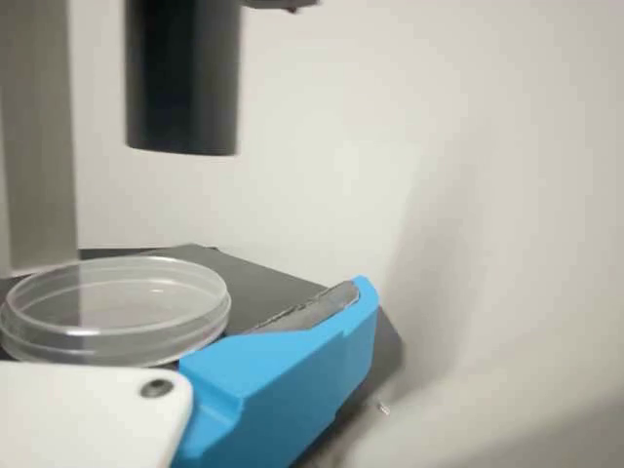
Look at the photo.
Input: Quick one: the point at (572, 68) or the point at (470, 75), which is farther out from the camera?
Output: The point at (470, 75)
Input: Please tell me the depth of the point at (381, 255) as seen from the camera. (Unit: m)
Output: 0.382 m
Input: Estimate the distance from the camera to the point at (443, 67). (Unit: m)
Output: 0.328 m
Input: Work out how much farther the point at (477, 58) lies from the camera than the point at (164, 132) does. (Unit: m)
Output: 0.149 m
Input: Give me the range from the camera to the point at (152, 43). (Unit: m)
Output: 0.152 m
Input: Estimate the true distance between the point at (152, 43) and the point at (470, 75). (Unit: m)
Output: 0.241 m
